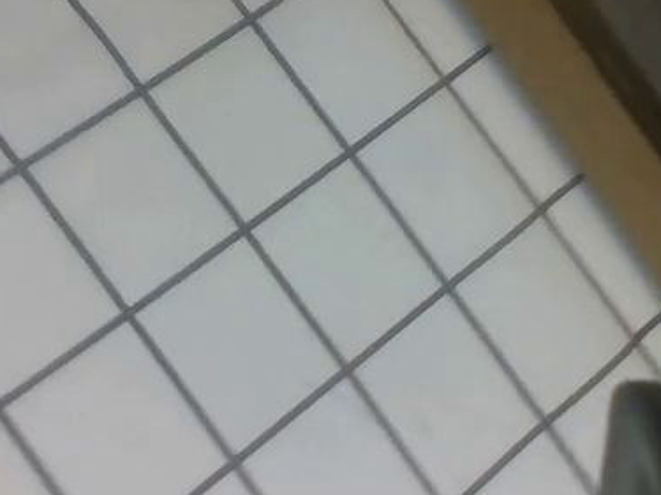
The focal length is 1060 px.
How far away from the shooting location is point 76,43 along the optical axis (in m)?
0.29

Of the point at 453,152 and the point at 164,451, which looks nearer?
the point at 164,451

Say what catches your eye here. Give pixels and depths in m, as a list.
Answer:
- shoe box (503, 16): 0.317 m
- counter (81, 263): 0.278 m

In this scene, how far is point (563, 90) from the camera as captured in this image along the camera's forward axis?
314mm

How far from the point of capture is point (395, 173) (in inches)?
12.35

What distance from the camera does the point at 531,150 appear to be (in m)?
0.33

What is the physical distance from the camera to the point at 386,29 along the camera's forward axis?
1.064ft

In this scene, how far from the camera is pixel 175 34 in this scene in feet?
0.99

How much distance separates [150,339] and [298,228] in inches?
2.09

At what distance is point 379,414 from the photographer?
11.59 inches

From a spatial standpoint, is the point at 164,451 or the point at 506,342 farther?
the point at 506,342

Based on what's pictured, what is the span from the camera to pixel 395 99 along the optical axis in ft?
1.05

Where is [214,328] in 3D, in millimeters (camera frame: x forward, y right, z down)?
(285, -31, 22)

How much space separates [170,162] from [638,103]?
12.9cm

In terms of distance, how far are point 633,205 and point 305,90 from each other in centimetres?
10.1

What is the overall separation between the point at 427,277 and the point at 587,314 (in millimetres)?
52

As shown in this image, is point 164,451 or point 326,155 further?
point 326,155

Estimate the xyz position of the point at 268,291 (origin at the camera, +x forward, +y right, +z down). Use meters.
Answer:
(0.293, -0.017, 0.012)
